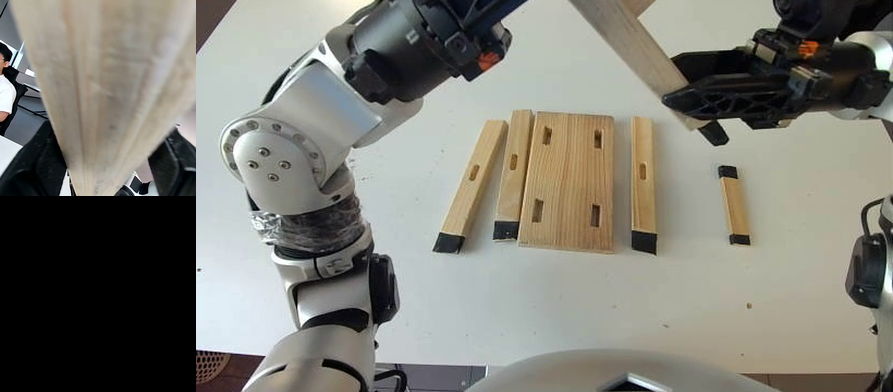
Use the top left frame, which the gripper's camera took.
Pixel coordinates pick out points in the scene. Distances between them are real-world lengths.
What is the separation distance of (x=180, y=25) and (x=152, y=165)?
0.218 ft

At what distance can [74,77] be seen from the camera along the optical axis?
4.4 cm

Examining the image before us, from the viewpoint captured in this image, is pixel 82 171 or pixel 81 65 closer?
pixel 81 65

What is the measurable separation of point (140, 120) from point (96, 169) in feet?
0.128

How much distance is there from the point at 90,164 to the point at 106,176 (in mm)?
14

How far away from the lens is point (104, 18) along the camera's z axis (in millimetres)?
37

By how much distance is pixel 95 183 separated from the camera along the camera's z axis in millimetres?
75

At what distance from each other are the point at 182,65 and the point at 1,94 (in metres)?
1.341

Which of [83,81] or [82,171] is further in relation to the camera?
[82,171]

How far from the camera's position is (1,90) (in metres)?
1.099

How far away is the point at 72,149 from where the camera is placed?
0.200 ft

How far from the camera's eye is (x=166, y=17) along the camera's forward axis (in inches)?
1.39

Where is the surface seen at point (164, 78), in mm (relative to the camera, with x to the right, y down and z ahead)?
(23, -7, 41)

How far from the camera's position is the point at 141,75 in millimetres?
41

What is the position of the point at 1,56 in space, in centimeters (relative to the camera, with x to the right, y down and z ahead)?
(-81.9, -34.6, 112.4)

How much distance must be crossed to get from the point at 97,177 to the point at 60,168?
0.022 meters

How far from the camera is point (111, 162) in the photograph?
6.1 centimetres

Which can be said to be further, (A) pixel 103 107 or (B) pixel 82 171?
(B) pixel 82 171

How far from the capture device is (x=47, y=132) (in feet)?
0.205

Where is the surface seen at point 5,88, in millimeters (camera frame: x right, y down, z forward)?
(-792, -76, 1124)

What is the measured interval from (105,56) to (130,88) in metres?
0.014
